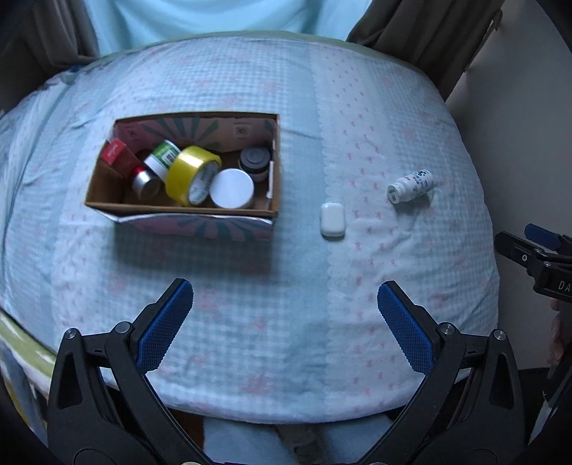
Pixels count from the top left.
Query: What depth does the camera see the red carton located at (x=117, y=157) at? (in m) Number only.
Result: 0.255
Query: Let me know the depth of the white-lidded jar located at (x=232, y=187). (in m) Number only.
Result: 0.321
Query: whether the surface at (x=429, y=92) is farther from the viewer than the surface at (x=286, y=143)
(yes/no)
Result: Yes.
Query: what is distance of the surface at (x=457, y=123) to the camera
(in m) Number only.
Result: 0.647
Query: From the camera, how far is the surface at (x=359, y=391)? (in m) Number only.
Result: 0.270
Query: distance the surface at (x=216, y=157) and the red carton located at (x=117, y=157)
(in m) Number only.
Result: 0.164
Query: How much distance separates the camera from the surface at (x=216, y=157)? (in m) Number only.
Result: 0.310
